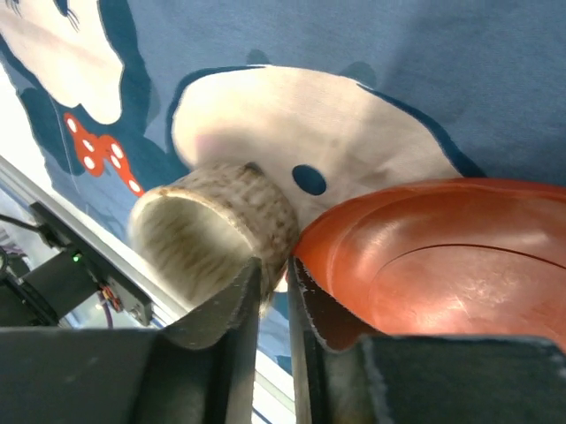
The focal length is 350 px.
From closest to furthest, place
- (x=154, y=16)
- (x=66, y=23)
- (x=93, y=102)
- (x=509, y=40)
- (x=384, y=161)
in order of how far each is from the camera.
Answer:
(x=509, y=40)
(x=384, y=161)
(x=154, y=16)
(x=66, y=23)
(x=93, y=102)

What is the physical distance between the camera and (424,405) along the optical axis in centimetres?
3.0

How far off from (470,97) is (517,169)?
2.4 centimetres

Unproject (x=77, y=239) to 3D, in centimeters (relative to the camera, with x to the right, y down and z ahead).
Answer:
(-23.6, 2.9, 39.5)

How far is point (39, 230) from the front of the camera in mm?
424

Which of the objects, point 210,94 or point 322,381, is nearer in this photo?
point 322,381

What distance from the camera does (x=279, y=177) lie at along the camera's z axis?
14.8 centimetres

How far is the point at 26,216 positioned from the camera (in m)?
0.481

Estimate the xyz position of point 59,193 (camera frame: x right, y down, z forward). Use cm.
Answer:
(-22.3, -2.2, 34.3)

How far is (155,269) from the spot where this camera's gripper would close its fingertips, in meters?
0.064

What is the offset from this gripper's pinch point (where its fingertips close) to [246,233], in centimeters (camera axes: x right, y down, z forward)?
(-1.0, -1.3, -2.0)

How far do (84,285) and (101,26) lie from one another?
0.324 metres

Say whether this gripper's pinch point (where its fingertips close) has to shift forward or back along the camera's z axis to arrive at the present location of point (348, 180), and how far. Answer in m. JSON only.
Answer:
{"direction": "back", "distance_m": 0.020}

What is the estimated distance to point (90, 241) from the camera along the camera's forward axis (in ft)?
1.260

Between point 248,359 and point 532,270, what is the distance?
0.083 meters

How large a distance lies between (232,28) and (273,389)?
0.310 m

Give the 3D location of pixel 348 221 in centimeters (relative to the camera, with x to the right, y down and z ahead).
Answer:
(2.4, 0.2, 12.4)

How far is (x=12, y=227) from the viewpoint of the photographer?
58.4cm

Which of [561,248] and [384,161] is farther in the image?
[384,161]

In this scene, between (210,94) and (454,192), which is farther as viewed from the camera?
(210,94)

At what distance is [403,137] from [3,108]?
1.154 feet

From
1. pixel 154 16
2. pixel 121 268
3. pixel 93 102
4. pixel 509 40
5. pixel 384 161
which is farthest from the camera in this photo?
pixel 121 268

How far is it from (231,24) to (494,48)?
81 mm

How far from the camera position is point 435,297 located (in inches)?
4.80

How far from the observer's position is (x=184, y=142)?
0.172 m

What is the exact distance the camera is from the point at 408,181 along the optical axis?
0.115 m

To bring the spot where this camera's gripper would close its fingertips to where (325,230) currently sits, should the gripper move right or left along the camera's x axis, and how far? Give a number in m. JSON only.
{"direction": "right", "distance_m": 0.020}
